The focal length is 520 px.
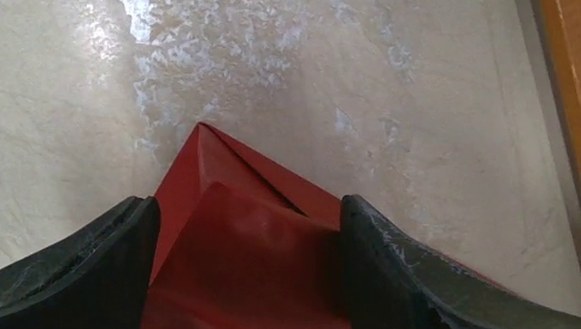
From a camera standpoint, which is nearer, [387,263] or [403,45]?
[387,263]

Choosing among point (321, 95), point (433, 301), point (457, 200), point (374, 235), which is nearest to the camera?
point (433, 301)

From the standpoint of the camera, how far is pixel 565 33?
0.707ft

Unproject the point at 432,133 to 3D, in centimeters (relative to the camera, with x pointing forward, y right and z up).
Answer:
(23.1, 6.2, 1.4)

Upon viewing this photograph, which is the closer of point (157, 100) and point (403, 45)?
point (157, 100)

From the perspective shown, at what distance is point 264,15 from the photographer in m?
0.203

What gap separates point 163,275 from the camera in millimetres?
170

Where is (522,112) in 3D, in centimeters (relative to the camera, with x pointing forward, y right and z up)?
(24.1, 10.7, 2.4)

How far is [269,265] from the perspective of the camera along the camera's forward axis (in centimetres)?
17.0

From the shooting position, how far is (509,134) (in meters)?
0.241

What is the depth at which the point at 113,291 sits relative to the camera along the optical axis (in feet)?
0.351

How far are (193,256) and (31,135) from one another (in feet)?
0.258

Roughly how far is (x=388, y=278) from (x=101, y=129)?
0.140m

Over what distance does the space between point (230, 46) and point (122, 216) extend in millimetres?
102

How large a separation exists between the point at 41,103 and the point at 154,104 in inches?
1.63

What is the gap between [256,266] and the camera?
17.0 centimetres

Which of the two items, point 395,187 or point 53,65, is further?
point 395,187

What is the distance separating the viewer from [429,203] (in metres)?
0.237

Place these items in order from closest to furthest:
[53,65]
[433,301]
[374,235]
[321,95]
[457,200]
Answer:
[433,301] < [374,235] < [53,65] < [321,95] < [457,200]

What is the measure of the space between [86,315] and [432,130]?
0.175 meters

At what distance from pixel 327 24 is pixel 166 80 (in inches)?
2.71

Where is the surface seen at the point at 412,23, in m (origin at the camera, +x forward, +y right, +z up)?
(0.220, 0.052, 0.060)

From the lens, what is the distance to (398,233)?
11.4 cm
